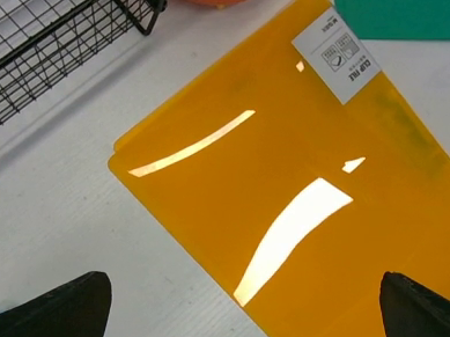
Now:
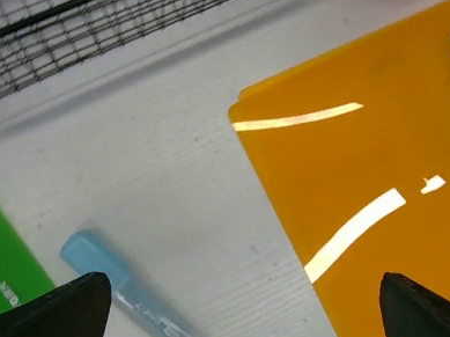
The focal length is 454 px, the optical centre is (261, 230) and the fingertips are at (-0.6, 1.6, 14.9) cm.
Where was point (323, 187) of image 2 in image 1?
[217, 209]
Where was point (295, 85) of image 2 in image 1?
[163, 124]
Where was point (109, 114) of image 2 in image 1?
out of view
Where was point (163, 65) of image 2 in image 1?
[37, 138]
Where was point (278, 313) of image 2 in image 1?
[206, 330]
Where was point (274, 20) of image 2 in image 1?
[128, 70]
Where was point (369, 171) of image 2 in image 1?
[261, 185]
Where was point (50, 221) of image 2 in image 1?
out of view
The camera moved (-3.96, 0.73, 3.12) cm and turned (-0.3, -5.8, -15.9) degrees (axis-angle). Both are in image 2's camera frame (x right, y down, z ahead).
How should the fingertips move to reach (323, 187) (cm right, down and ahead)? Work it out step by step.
Same point in image 1: (217, 209)
Lens distortion: small
Corrected for the turn = (217, 209) rotated by (0.3, 5.8, 15.9) degrees = (270, 202)
Shift in x = 270 − 323 = -53 px
Pixels from centre = 270 − 261 = 9 px
Depth = (focal length × move right − pixels from centre × move ahead) ÷ shift = (454 × (-3.96) − 9 × 3.12) ÷ (-53) = (-1797.84 − 28.08) ÷ (-53) = -1825.92 ÷ (-53) = 34.5 cm
Right of the camera = (x − centre x) × depth ÷ focal length = (323 − 261) × 34.5 ÷ 454 = 4.7 cm
Down from the camera = (y − centre y) × depth ÷ focal length = (187 − 230) × 34.5 ÷ 454 = -3.3 cm
From the fingertips = (right, down, depth) − fingertips = (4.7, -3.3, 34.5) − (-0.6, 1.6, 14.9) = (5.3, -4.9, 19.6) cm
Would the fingertips close on that exact spot? no
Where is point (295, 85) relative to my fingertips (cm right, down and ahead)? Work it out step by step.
Same point in image 1: (163, 124)
Lens distortion: small
Corrected for the turn = (163, 124) rotated by (0.3, 5.8, 15.9) degrees = (242, 107)
Shift in x = 242 − 295 = -53 px
Pixels from centre = 242 − 261 = -19 px
Depth = (focal length × move right − pixels from centre × move ahead) ÷ shift = (454 × (-3.96) − (-19) × 3.12) ÷ (-53) = (-1797.84 − (-59.28)) ÷ (-53) = -1738.56 ÷ (-53) = 32.8 cm
Right of the camera = (x − centre x) × depth ÷ focal length = (295 − 261) × 32.8 ÷ 454 = 2.5 cm
Down from the camera = (y − centre y) × depth ÷ focal length = (85 − 230) × 32.8 ÷ 454 = -10.5 cm
From the fingertips = (right, down, depth) − fingertips = (2.5, -10.5, 32.8) − (-0.6, 1.6, 14.9) = (3.1, -12.1, 17.9) cm
Would the fingertips close on that exact spot? no
